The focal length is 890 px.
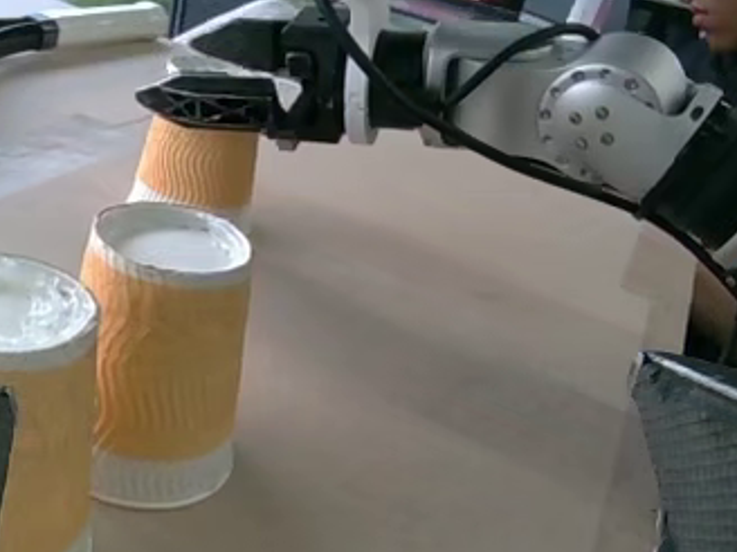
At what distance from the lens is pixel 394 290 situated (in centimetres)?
49.9

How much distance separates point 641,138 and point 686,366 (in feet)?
1.046

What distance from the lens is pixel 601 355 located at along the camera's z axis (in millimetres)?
495

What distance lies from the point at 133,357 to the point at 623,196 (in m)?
0.239

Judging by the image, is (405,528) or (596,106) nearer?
(405,528)

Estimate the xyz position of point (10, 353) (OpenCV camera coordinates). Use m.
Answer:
(-0.088, 0.019, 0.208)

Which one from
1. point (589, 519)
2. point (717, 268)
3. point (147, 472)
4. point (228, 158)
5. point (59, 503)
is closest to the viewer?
point (59, 503)

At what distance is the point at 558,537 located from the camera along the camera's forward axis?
341 millimetres

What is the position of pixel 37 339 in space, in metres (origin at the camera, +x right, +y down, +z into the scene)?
(-0.084, 0.016, 0.217)

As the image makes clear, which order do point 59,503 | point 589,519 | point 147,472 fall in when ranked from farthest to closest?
point 589,519
point 147,472
point 59,503

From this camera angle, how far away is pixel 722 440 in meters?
0.089

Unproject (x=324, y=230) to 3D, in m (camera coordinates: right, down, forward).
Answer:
(-0.028, -0.028, 0.548)

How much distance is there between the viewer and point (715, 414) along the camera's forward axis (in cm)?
9.0

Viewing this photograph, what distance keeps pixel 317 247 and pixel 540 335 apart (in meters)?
0.134

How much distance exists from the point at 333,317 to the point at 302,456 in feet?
0.391

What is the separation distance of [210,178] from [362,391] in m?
0.156

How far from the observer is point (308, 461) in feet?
1.112

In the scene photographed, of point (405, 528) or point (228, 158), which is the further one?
point (228, 158)

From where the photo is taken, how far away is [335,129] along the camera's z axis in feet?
1.477

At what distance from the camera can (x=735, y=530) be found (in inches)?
3.39

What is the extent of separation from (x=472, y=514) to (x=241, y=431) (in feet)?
0.309

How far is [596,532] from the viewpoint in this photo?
351mm

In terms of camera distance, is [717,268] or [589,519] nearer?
[589,519]
